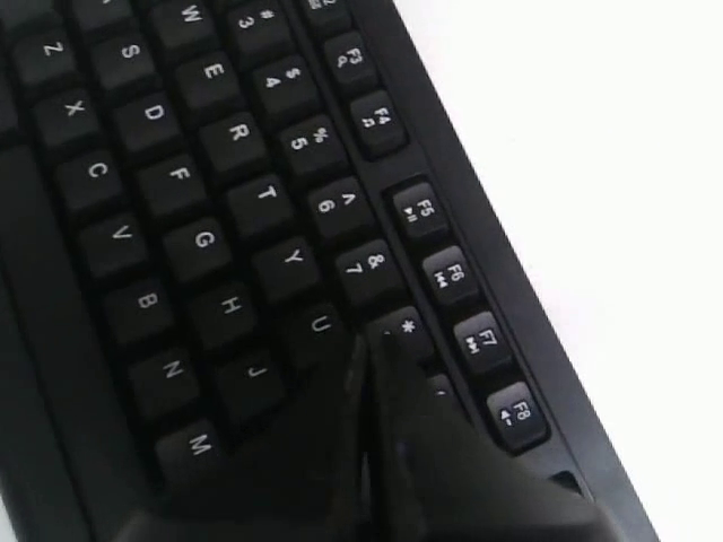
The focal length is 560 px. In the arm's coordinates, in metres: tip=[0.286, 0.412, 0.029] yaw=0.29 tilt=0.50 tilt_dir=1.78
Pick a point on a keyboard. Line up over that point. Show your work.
Keyboard: pixel (234, 194)
Where the gripper would land: (362, 394)
Offset right in the picture ≈ -0.034 m
Offset up in the picture ≈ 0.050 m
Picture right, in the arm's axes = (cos(yaw), sin(yaw)) = (cos(0.29), sin(0.29)) = (0.958, 0.286)
Picture up, in the arm's axes = (-sin(yaw), cos(yaw)) = (-0.286, 0.958)
Move = offset right × picture right + offset up × picture up = -0.034 × (0.958, 0.286) + 0.050 × (-0.286, 0.958) = (-0.047, 0.038) m
New position = tip + move = (0.286, 0.412) + (-0.047, 0.038) = (0.239, 0.450) m
Length of the move = √((-0.047)² + 0.038²) = 0.060 m
Lined up already (within 0.02 m)? 0.060 ≥ 0.02, so no
